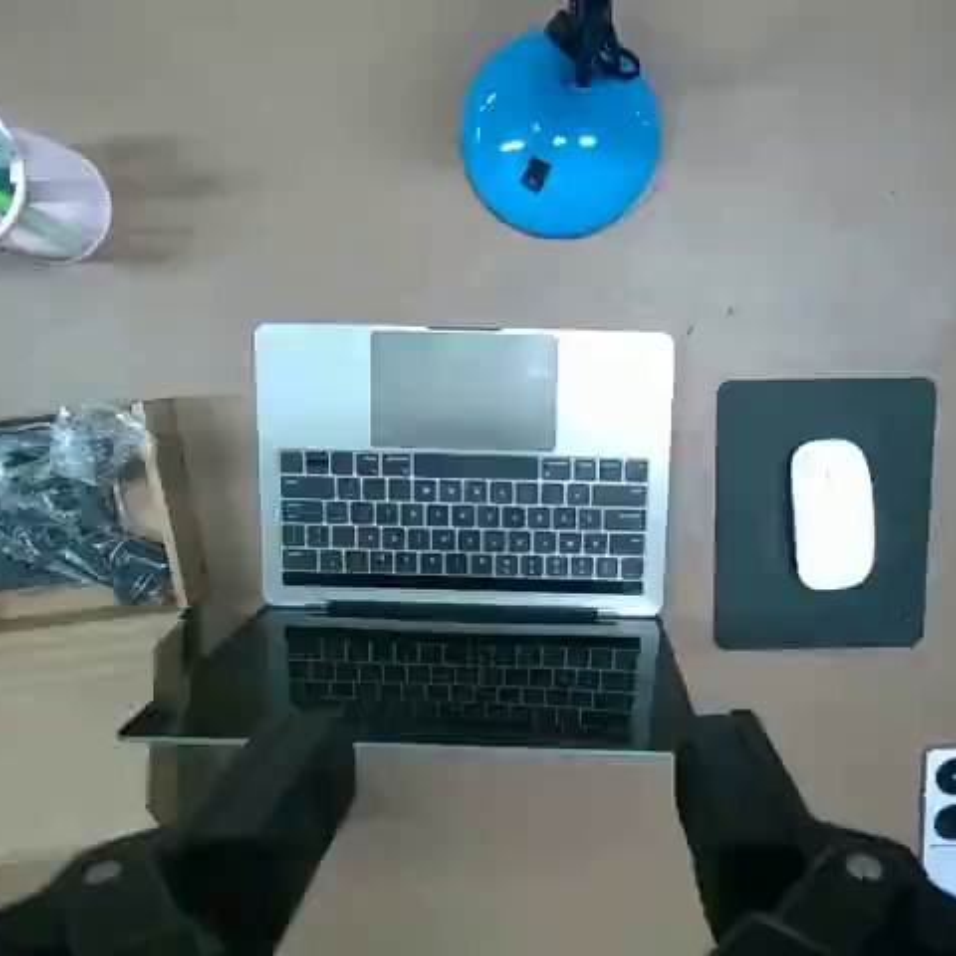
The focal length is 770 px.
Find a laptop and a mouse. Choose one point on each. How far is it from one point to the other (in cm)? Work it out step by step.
Laptop: pixel (467, 498), depth ~ 57.5 cm
Mouse: pixel (835, 512), depth ~ 55.6 cm
Difference in the image plane ~ 26.8 cm
Depth difference = 57.5 - 55.6 = 1.9 cm
Distance = sqrt(difference in the image plane**2 + depth difference**2) = sqrt(26.8**2 + 1.9**2) = 26.9 cm
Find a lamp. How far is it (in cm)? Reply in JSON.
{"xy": [560, 142], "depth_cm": 53.7}
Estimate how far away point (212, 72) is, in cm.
53.5
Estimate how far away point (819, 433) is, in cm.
57.2
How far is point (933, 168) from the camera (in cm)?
54.4
